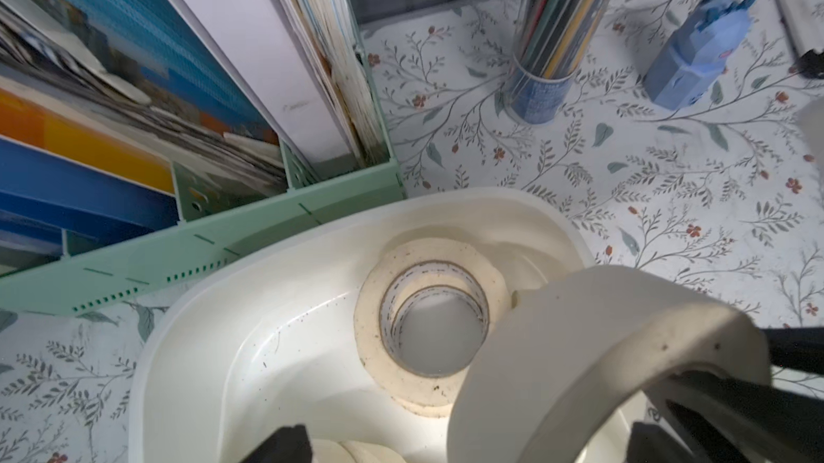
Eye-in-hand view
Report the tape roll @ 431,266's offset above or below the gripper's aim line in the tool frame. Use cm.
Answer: You'd move 5.4 cm down.
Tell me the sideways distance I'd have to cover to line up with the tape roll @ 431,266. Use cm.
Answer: Just about 2.6 cm to the left.
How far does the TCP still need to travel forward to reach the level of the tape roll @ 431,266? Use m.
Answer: The tape roll @ 431,266: 0.180 m.
